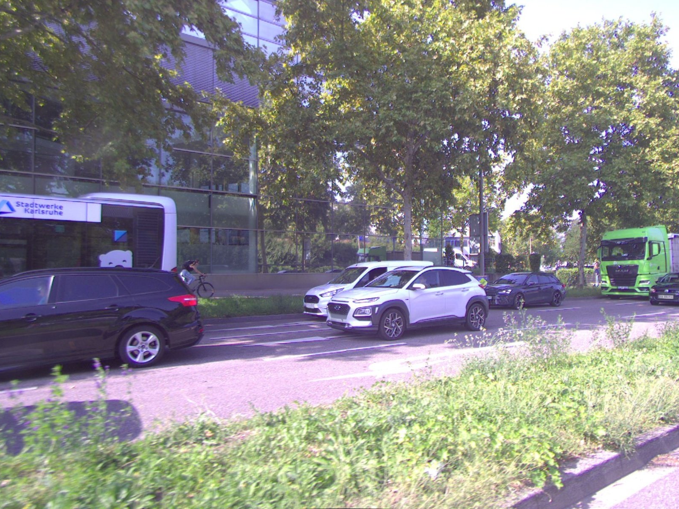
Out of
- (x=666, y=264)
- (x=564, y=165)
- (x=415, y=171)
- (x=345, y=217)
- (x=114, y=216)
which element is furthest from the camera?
(x=345, y=217)

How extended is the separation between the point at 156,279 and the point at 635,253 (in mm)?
23475

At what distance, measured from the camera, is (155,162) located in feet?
42.1

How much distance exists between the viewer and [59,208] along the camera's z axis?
8.17 meters

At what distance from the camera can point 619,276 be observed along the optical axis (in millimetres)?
21873

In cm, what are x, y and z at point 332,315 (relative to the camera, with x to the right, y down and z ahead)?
(-13, 127, 897)

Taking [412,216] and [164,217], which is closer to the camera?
[164,217]

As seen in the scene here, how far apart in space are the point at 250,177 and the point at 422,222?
13.4 metres

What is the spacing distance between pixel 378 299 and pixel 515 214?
2139cm

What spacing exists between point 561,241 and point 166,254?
5753 cm

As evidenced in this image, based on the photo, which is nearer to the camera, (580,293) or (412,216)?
(412,216)

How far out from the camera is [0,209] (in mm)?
7727

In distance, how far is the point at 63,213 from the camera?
8.20 meters

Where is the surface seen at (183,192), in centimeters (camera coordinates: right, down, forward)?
(-1024, -389, 2772)

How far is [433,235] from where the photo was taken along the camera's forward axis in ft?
105

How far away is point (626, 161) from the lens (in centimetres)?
2124

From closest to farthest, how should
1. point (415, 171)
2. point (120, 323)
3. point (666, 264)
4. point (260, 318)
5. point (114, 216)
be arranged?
point (120, 323) < point (114, 216) < point (260, 318) < point (415, 171) < point (666, 264)

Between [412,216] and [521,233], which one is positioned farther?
[521,233]

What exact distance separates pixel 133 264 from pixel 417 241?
1247 inches

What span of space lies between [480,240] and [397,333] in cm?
1284

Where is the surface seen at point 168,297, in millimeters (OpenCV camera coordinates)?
(-2685, 648, 6656)

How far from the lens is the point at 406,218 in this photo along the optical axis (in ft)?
61.1

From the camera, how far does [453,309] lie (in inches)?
383
